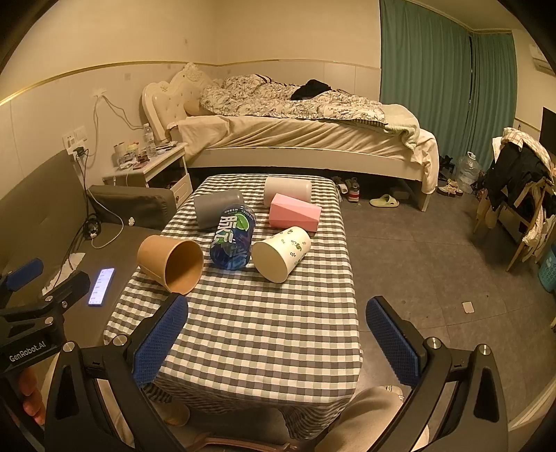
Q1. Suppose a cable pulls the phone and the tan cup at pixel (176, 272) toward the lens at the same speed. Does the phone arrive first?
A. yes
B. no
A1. B.

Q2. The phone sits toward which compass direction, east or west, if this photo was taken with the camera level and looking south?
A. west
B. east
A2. B.

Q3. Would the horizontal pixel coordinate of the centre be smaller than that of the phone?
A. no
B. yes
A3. A.

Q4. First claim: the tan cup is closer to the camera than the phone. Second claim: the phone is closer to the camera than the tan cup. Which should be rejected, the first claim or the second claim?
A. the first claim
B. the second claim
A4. B.

